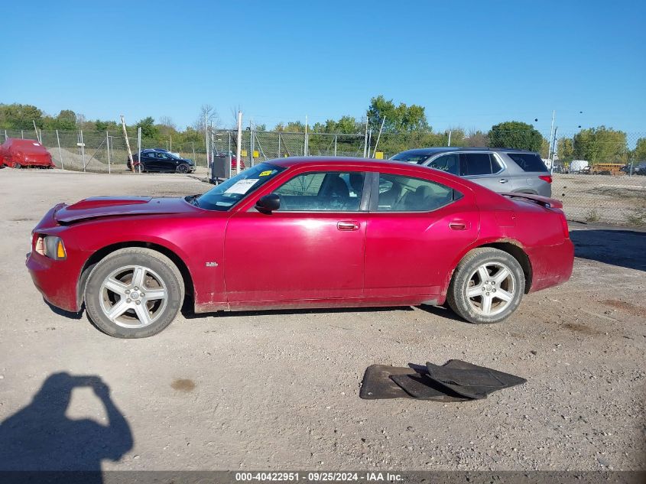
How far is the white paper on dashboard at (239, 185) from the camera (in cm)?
462.9
